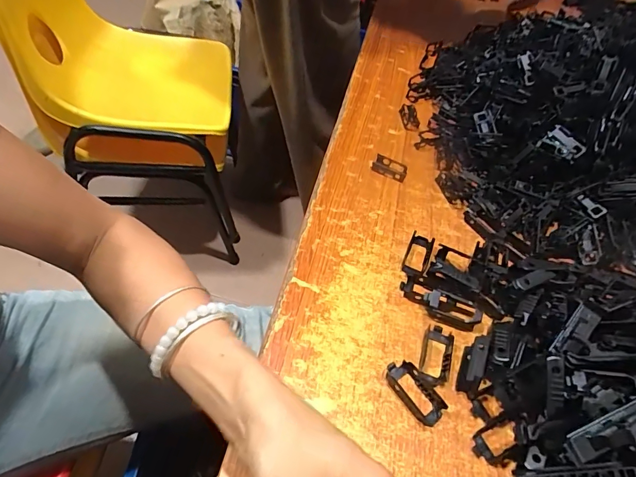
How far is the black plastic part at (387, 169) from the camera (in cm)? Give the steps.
Opposite edges: (373, 161), (406, 176)
True size ≈ 4.2 cm
Apparent size = √((406 - 373)² + (176 - 161)²) = 36 px
Focal length ≈ 410 px
Depth = focal length × true size / apparent size = 410 × 4.2 / 36 = 47.8 cm
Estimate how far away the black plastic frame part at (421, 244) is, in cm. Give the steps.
Opposite edges: (424, 237), (410, 276)
True size ≈ 4.1 cm
Apparent size = √((424 - 410)² + (276 - 237)²) = 41 px
Depth = focal length × true size / apparent size = 410 × 4.1 / 41 = 41.0 cm
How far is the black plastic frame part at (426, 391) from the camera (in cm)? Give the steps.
Opposite edges: (390, 363), (438, 421)
True size ≈ 5.7 cm
Apparent size = √((438 - 390)² + (421 - 363)²) = 75 px
Depth = focal length × true size / apparent size = 410 × 5.7 / 75 = 31.2 cm
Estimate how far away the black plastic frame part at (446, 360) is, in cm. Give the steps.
Opposite edges: (441, 326), (431, 385)
True size ≈ 4.9 cm
Apparent size = √((441 - 431)² + (385 - 326)²) = 60 px
Depth = focal length × true size / apparent size = 410 × 4.9 / 60 = 33.5 cm
